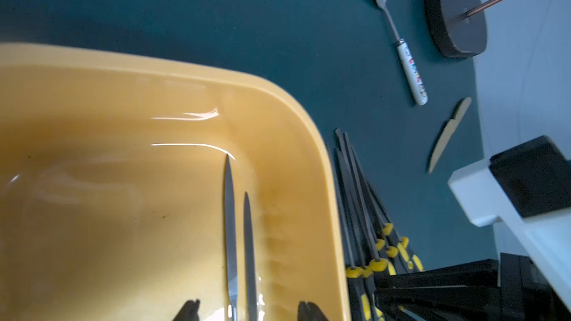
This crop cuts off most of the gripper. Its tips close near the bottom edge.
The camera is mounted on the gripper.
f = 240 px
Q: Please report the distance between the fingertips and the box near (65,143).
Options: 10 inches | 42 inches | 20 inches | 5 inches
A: 5 inches
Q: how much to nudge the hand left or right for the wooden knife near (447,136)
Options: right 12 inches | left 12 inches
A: right 12 inches
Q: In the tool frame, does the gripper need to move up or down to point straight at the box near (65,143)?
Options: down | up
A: up
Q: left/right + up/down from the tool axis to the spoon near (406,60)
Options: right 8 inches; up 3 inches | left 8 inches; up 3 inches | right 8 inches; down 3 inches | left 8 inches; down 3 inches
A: right 8 inches; up 3 inches
